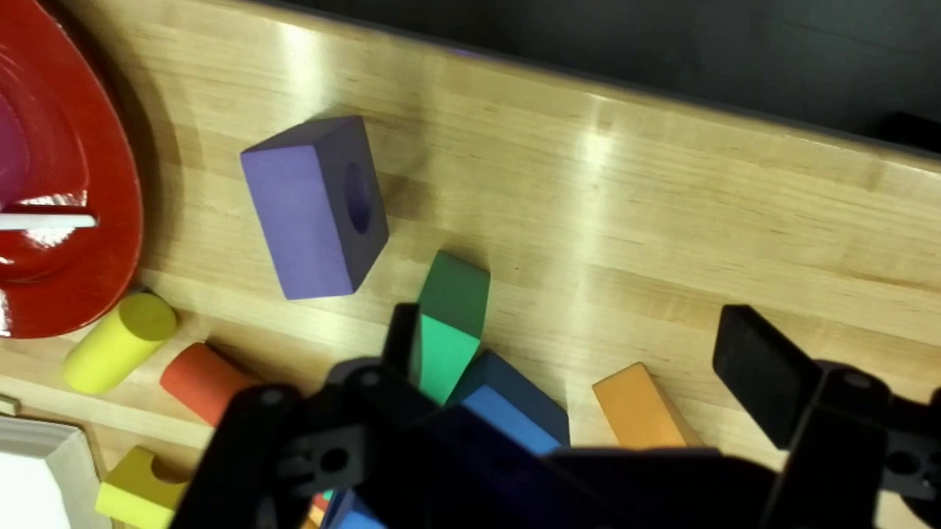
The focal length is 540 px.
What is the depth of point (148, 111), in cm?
31.4
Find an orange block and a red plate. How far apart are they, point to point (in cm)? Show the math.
Orange block: at (637, 411), depth ≈ 34.2 cm
Red plate: at (110, 184), depth ≈ 32.0 cm
Gap in the image plane ≈ 34.9 cm
Depth gap = 34.2 - 32.0 = 2.2 cm
Distance = √(gap in the image plane² + depth gap²) = √(34.9² + 2.2²) = 35.0 cm
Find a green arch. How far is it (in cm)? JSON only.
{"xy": [448, 356], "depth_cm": 27.3}
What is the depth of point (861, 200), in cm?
29.0
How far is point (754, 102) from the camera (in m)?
1.216
